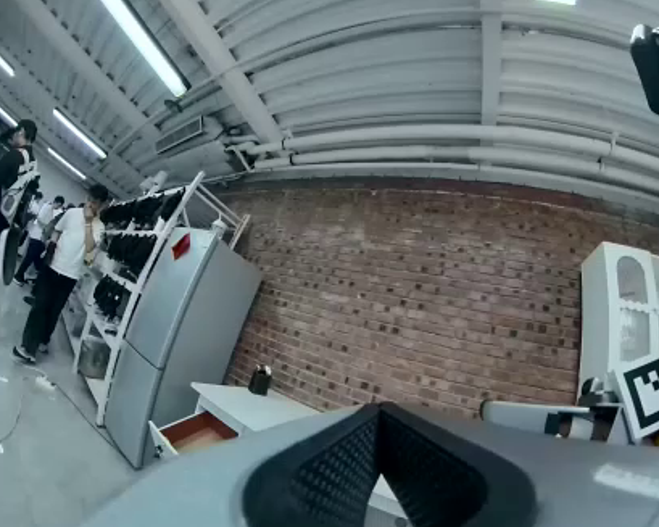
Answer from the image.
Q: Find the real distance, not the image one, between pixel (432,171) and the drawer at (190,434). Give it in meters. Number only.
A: 2.24
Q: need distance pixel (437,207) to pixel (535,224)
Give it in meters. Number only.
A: 0.68
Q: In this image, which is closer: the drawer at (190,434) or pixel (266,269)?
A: drawer at (190,434)
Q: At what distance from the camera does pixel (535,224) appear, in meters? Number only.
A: 1.22
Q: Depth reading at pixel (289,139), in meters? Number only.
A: 1.95
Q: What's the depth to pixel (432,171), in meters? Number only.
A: 1.72
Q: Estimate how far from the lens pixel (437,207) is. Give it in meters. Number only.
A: 1.59
